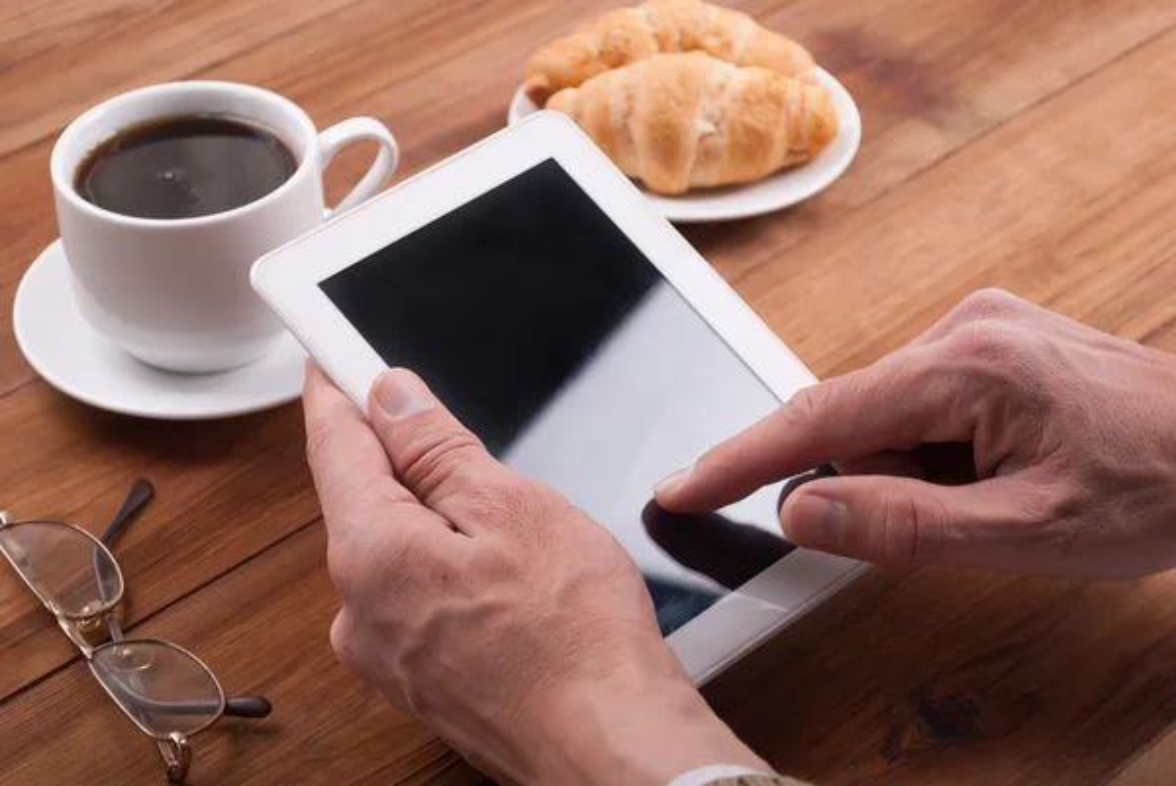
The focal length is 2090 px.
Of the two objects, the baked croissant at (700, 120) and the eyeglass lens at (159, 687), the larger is the baked croissant.
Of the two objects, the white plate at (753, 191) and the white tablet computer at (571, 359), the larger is the white tablet computer.
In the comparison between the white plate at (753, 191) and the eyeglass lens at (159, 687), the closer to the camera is the eyeglass lens.
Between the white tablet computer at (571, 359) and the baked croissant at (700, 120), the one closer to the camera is the white tablet computer.
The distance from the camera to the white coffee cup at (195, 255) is 73 cm.
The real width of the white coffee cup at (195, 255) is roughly 10 cm.
